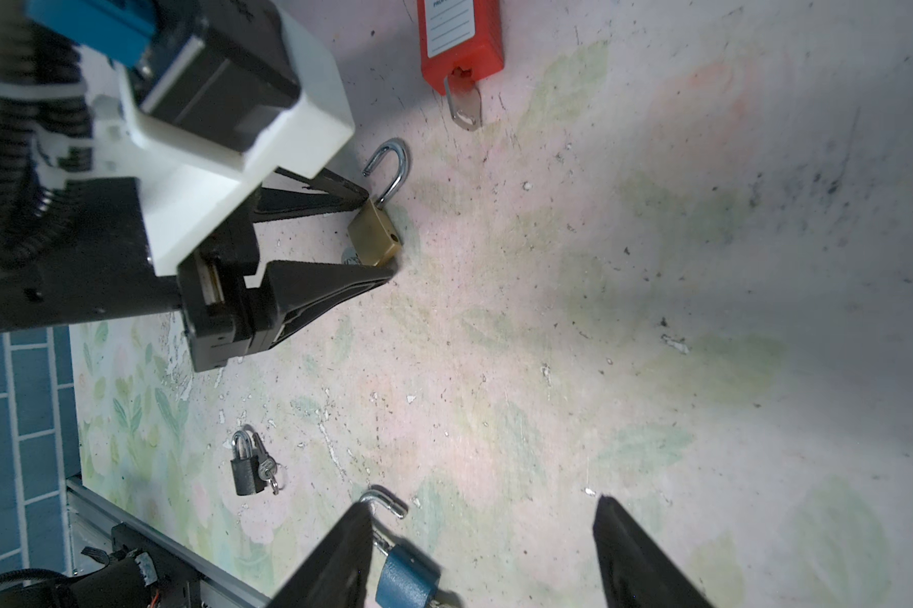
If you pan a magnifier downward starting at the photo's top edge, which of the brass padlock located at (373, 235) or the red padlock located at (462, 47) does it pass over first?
the red padlock
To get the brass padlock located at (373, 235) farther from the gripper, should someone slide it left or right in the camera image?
left
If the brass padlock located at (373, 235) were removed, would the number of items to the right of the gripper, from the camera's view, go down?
no
